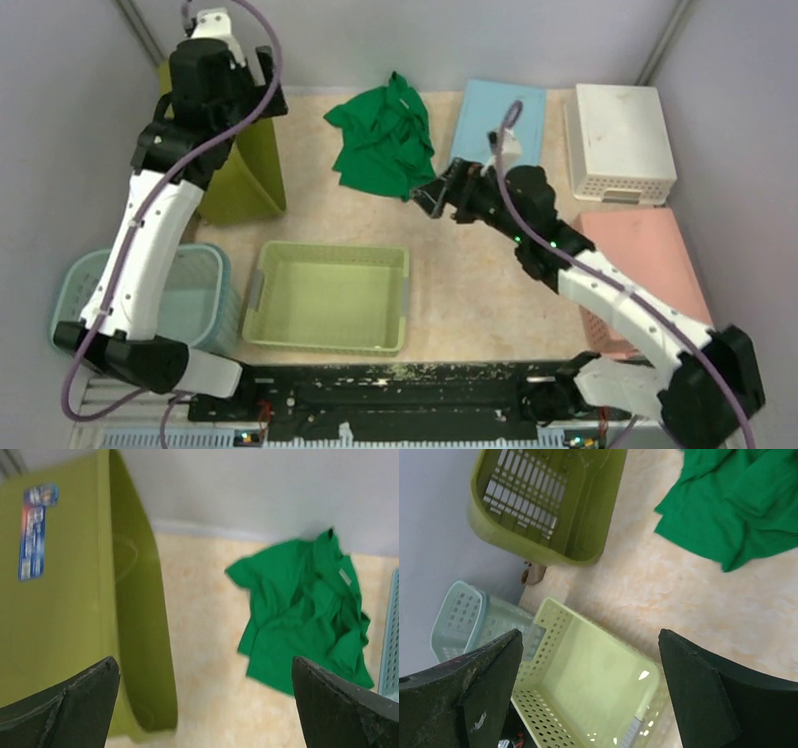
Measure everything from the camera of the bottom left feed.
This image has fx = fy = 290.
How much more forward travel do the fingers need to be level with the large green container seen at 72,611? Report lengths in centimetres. 10.7 centimetres more.
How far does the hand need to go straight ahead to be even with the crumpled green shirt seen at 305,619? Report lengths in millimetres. About 266 millimetres along the axis.
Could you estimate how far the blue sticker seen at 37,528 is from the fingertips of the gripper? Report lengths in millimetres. It's 284 millimetres.
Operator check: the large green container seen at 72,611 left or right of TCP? Left for the large green container seen at 72,611.
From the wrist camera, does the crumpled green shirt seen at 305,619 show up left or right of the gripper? Right for the crumpled green shirt seen at 305,619.
